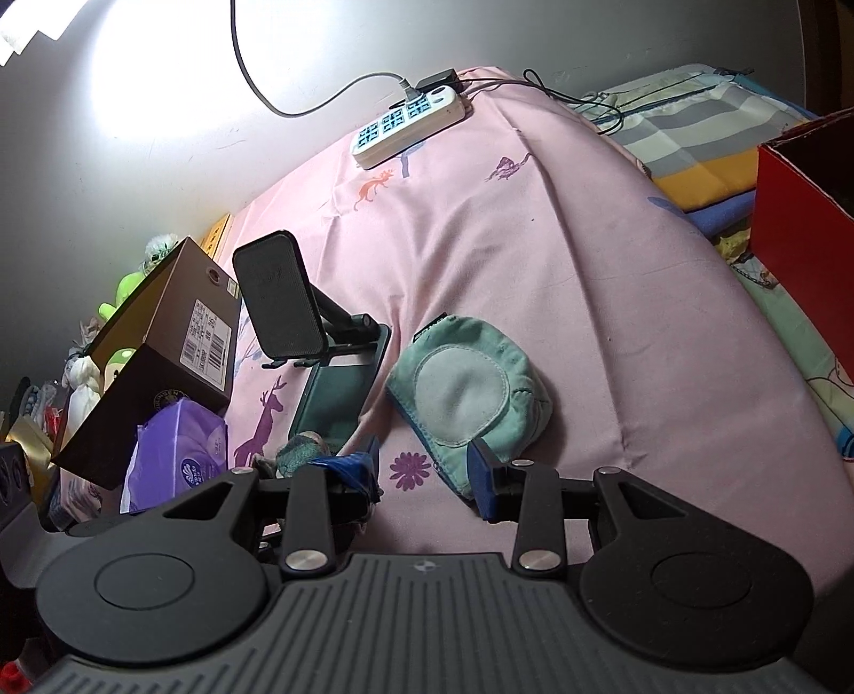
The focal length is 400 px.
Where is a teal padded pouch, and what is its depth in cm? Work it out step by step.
Position in the image: (464, 381)
Endpoints: (419, 437), (520, 349)
Size in the image = √((520 - 419)² + (437 - 349)²) = 134 px
True size ≈ 8.0 cm
Depth = focal length × true size / size in the image = 400 × 8.0 / 134 = 23.9 cm
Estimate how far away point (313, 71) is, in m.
0.55
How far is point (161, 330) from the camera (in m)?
0.33
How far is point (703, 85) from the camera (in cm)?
45.3
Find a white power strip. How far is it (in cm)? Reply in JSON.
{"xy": [413, 121], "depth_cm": 46.7}
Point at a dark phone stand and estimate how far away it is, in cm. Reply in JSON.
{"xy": [298, 324], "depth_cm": 25.2}
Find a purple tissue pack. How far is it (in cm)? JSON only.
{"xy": [182, 447], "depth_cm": 28.3}
